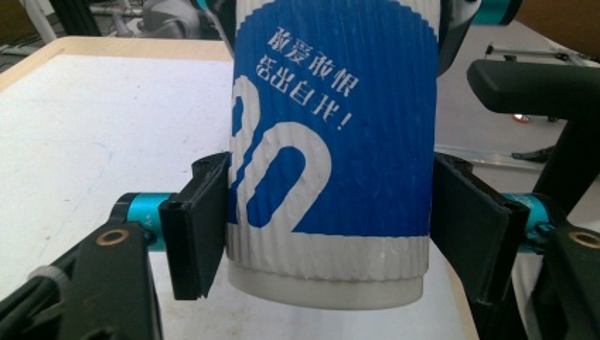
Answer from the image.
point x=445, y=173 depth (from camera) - 9.0cm.
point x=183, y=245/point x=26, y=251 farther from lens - Point x=26, y=251.
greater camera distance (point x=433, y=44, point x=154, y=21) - Point x=154, y=21.
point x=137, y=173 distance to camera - 28.9cm.
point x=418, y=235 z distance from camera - 8.3cm.
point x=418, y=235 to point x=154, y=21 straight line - 203.7cm.
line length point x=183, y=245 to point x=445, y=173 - 7.5cm.
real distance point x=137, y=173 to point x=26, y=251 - 9.9cm.
